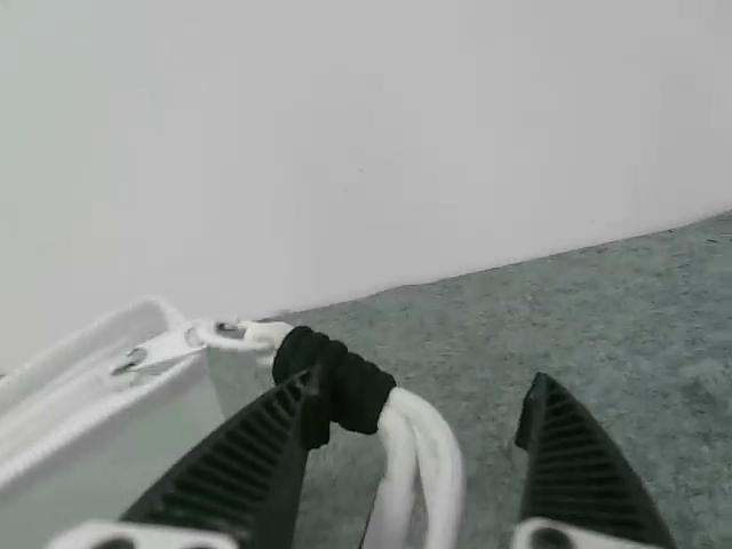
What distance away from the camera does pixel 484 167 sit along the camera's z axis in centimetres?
41.2

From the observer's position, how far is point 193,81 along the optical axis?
15.16 inches

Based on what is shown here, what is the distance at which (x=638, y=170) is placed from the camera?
411 millimetres

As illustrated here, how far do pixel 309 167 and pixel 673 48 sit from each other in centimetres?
27.6

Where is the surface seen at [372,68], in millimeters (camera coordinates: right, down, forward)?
(-3, -149, 373)

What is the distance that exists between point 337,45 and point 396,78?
4.7 centimetres

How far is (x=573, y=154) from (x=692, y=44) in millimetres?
104

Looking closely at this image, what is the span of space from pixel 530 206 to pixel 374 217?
0.13 metres

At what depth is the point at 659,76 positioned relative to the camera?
0.37 meters

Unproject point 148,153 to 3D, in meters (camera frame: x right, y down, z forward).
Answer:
(-0.184, -0.098, 0.418)

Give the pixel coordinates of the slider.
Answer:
(172, 343)

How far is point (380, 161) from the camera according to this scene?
41.2cm

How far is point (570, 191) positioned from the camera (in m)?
0.42

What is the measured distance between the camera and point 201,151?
41.6 centimetres

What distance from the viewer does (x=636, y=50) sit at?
362 mm

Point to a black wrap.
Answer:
[335,375]
